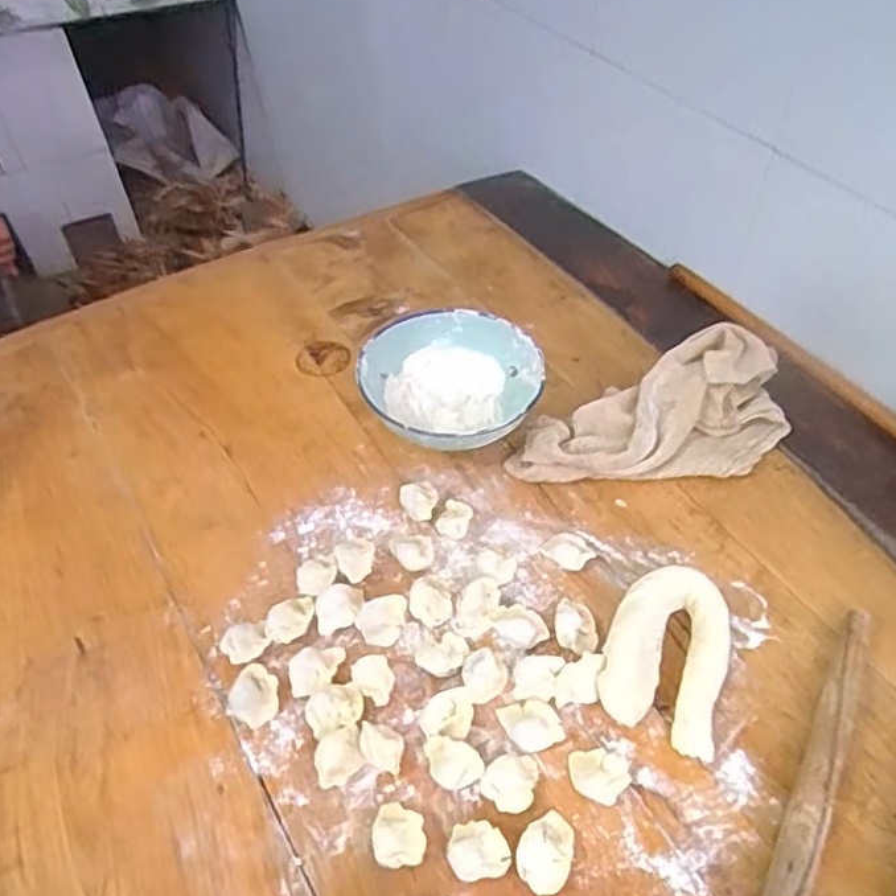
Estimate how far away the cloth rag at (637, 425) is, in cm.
75.4
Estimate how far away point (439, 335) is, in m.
0.72
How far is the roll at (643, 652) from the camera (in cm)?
59.3
